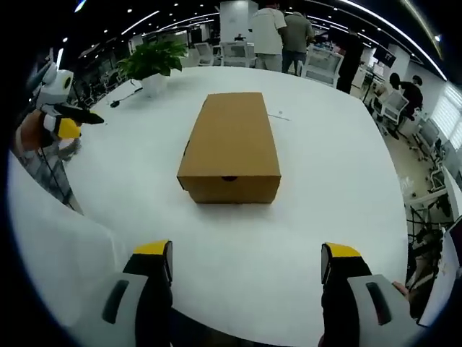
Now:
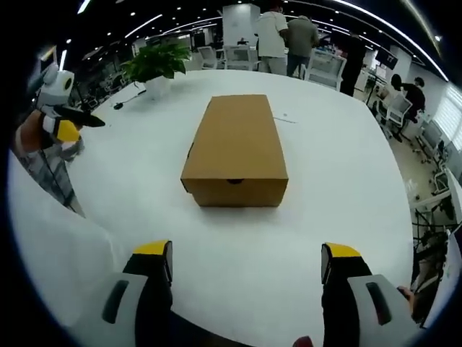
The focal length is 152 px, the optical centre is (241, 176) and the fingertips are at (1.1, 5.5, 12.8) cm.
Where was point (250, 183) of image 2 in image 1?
[245, 180]
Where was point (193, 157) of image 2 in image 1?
[189, 155]
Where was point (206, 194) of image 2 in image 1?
[202, 191]
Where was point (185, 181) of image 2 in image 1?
[182, 179]
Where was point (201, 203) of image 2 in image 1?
[197, 200]
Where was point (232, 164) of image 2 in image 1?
[227, 162]
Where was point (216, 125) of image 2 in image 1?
[212, 123]
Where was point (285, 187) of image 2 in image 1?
[278, 184]
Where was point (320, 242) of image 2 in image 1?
[320, 242]
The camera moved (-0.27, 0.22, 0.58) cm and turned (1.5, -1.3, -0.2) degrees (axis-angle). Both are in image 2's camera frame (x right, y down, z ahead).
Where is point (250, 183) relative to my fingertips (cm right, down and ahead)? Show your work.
In image 1: (245, 180)
Lens distortion: small
Without the rotation = (245, 180) rotated by (-1.5, 1.3, 0.2) degrees = (248, 184)
Disparity in x = 248 - 250 = -2 px, too small to triangulate
Estimated depth ≈ 21.4 cm
Right of the camera ≈ 1.4 cm
Down from the camera ≈ 1.1 cm
Offset = (right, down, depth) - fingertips = (1.4, 1.1, 21.4) - (1.1, 5.5, 12.8) = (0.3, -4.4, 8.6) cm
Is that point where the fingertips would close? no
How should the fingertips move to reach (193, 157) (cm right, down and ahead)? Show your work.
In image 1: (189, 155)
Lens distortion: small
Without the rotation = (189, 155) rotated by (-1.5, 1.3, 0.2) degrees = (193, 159)
Disparity in y = 159 - 157 = 2 px, too small to triangulate
Estimated depth ≈ 23.4 cm
Right of the camera ≈ -7.6 cm
Down from the camera ≈ -3.0 cm
Offset = (right, down, depth) - fingertips = (-7.6, -3.0, 23.4) - (1.1, 5.5, 12.8) = (-8.7, -8.5, 10.6) cm
Is that point where the fingertips would close? no
